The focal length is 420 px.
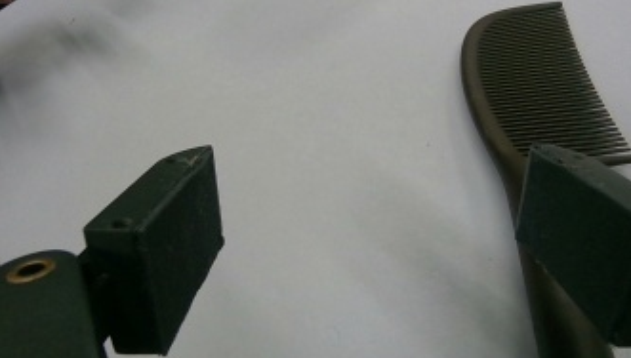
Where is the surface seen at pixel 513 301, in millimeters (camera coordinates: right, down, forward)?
(65, 40, 132)

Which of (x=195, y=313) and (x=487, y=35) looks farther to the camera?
(x=487, y=35)

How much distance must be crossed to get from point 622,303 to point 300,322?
10.9 centimetres

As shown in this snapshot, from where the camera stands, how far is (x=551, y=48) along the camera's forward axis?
0.184 metres

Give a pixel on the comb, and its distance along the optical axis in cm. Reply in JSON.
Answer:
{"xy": [548, 94], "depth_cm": 17.0}

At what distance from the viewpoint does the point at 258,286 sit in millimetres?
171

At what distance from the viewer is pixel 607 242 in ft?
0.237

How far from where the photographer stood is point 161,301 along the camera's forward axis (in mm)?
75

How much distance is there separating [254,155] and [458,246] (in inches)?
4.45

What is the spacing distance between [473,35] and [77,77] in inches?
11.70

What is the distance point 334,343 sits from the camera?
0.480 ft

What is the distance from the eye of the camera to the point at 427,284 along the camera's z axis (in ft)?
0.477

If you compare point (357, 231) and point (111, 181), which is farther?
point (111, 181)

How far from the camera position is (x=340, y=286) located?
158mm

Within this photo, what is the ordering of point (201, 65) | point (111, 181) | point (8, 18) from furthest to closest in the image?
point (8, 18), point (201, 65), point (111, 181)

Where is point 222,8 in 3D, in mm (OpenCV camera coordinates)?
(-70, -129, 318)

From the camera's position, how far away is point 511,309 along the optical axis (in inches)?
5.15
